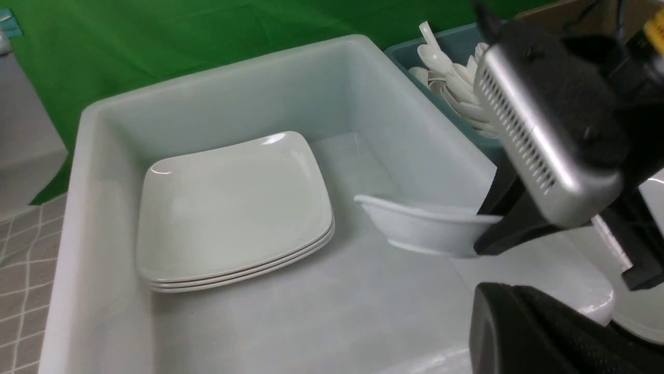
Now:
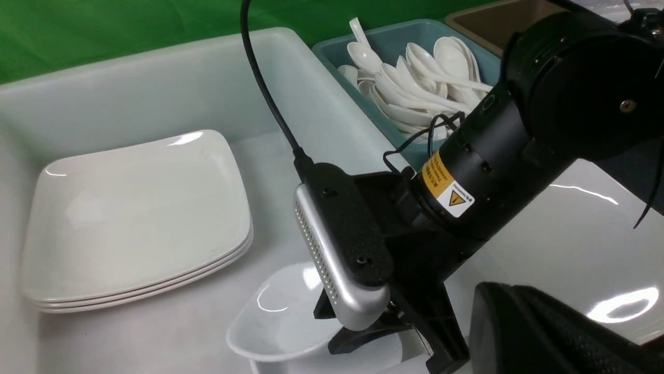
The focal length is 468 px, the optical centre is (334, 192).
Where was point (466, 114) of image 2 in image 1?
hidden
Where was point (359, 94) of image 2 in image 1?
[432, 94]
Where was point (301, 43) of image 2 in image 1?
[375, 48]
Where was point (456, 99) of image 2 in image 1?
hidden
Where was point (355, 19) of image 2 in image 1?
[424, 23]
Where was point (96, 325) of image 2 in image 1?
[199, 304]
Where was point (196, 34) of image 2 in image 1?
[279, 44]
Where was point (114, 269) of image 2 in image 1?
[214, 255]
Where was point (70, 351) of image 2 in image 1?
[179, 326]
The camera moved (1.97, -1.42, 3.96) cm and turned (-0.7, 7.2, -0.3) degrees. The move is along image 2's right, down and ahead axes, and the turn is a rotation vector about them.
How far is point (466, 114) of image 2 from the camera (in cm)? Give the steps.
In image 1: hidden, so can't triangulate
Depth ~ 57.8 cm
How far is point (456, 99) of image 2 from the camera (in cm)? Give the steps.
In image 1: hidden, so can't triangulate
Depth ~ 64.3 cm
